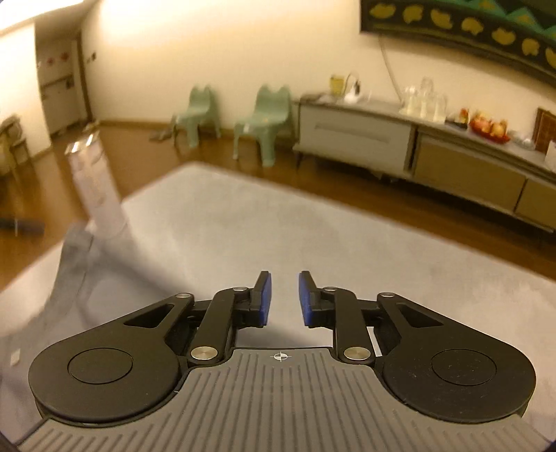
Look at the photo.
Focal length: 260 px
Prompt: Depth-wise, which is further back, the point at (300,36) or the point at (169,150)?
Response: point at (169,150)

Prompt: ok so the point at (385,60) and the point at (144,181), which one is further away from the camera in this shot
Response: point at (144,181)

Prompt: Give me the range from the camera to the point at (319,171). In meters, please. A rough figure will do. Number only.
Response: 1.6

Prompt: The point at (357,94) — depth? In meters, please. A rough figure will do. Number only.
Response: 1.3

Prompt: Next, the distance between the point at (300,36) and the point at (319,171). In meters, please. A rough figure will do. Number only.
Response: 0.9

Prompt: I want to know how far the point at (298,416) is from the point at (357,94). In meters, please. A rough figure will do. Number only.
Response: 1.5

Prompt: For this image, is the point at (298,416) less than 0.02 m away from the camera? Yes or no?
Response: No.

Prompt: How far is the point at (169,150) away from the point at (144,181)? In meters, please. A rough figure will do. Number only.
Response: 0.6

